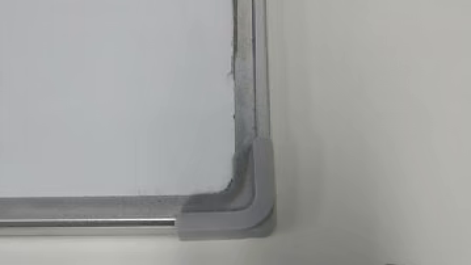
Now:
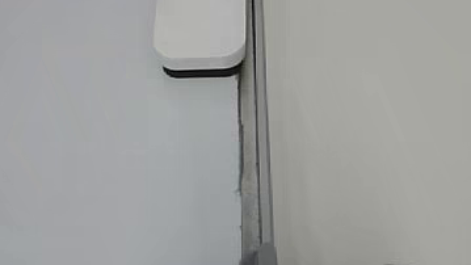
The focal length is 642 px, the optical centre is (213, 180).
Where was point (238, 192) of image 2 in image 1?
[231, 75]
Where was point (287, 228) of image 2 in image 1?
[286, 117]
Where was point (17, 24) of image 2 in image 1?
out of view
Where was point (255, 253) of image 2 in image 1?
[249, 148]
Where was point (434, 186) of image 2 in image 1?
[452, 67]
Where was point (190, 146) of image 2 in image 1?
[176, 18]
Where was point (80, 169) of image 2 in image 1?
[51, 46]
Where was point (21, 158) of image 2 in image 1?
out of view
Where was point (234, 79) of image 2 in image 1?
out of view
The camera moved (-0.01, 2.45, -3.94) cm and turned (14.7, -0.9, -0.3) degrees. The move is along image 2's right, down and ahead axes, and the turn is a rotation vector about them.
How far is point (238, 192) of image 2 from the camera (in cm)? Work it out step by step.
Same point in image 1: (231, 75)
Lens distortion: small
Corrected for the turn = (231, 75) rotated by (-14.7, 0.9, 0.3) degrees = (241, 241)
Parallax in y = 241 - 192 = 49 px
Pixels from centre = 241 - 180 = 61 px
Depth = (focal length * move down - pixels from centre * move ahead) / parallax = (642 * 2.45 - 61 * (-3.94)) / 49 = (1572.9 - (-240.34)) / 49 = 1813.24 / 49 = 37.0 cm
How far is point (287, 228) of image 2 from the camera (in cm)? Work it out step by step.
Same point in image 1: (286, 117)
Lens distortion: small
Corrected for the turn = (286, 117) rotated by (-14.7, 0.9, 0.3) degrees = (297, 283)
Parallax in y = 283 - 228 = 55 px
Pixels from centre = 283 - 180 = 103 px
Depth = (focal length * move down - pixels from centre * move ahead) / parallax = (642 * 2.45 - 103 * (-3.94)) / 55 = (1572.9 - (-405.82)) / 55 = 1978.72 / 55 = 36.0 cm
